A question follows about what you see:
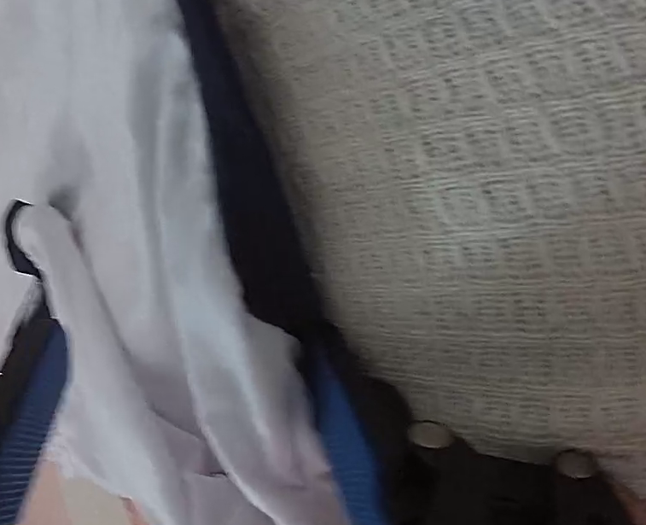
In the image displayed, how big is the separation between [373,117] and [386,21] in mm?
18

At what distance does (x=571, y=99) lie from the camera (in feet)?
0.233

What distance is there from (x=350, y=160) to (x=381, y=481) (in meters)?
0.060

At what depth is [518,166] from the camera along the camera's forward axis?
0.263 feet

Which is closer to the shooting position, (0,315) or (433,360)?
(433,360)

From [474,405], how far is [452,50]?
0.063m

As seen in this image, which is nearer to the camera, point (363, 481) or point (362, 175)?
point (363, 481)

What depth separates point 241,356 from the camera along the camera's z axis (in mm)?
97

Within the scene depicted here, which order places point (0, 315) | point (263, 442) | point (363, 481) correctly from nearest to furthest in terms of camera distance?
1. point (363, 481)
2. point (263, 442)
3. point (0, 315)

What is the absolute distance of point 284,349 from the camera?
0.330 feet

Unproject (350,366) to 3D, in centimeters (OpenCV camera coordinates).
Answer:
(0.6, 1.9, 9.6)

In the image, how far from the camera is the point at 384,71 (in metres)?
0.092

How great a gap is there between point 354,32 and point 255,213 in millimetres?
39

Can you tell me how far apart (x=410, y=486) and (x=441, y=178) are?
0.167 ft

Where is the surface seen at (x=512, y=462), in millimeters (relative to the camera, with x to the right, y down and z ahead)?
(33, 33, 80)

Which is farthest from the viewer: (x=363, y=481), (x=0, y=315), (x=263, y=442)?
(x=0, y=315)

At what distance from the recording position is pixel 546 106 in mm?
74

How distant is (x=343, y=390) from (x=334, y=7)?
2.78 inches

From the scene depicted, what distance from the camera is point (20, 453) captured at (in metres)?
0.073

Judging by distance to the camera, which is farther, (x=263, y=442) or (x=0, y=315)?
(x=0, y=315)

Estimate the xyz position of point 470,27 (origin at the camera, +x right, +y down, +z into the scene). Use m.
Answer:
(0.026, -0.036, 0.078)

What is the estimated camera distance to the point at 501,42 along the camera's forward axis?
0.076 meters

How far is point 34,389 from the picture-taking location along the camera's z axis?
0.270 ft
